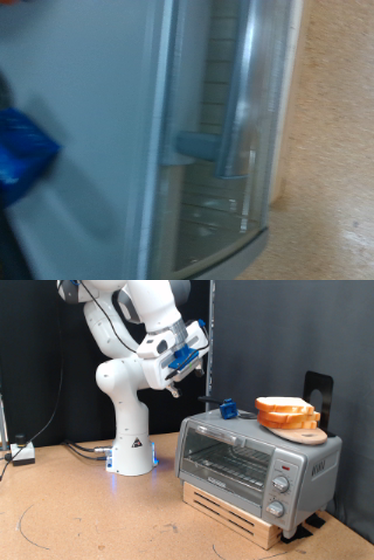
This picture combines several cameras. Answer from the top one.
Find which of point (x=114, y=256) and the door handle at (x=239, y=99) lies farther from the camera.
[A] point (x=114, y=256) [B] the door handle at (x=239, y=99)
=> [A] point (x=114, y=256)
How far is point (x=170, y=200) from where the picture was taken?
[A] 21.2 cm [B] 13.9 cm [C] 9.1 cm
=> [A] 21.2 cm
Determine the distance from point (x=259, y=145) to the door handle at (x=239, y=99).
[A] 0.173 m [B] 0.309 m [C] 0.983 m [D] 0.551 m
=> [A] 0.173 m
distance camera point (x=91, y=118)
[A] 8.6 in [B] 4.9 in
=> [A] 8.6 in
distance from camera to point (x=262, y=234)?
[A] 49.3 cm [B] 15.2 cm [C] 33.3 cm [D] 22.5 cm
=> [C] 33.3 cm
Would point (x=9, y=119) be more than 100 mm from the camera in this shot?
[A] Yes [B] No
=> [A] Yes
